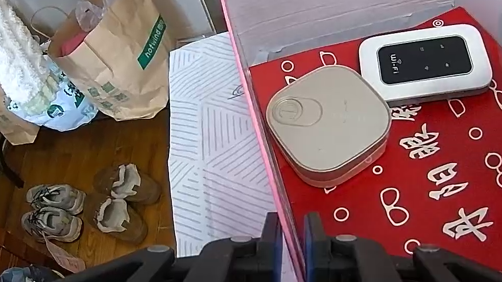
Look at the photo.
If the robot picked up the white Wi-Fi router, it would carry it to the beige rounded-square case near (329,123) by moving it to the left in the frame.
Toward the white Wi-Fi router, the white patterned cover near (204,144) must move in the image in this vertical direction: up.
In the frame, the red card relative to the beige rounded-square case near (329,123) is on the right.
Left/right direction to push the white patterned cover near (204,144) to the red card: right.
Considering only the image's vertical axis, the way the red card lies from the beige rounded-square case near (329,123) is down.
